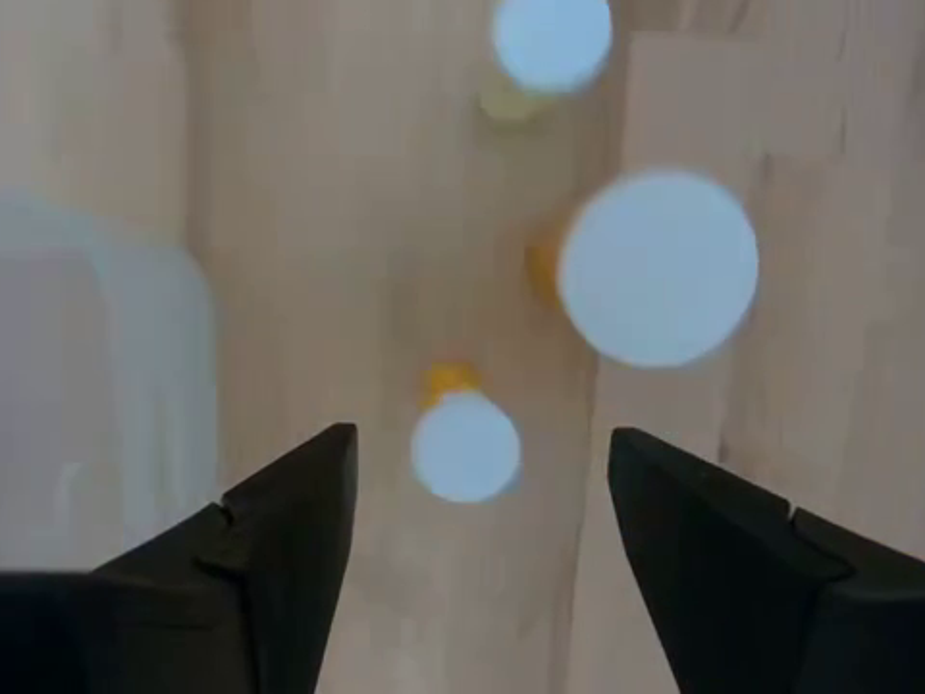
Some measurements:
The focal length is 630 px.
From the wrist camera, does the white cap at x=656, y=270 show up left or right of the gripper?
Right.
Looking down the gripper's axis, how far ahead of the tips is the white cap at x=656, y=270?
1.9 inches.
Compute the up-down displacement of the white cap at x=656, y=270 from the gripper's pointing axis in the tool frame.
0.9 inches up.
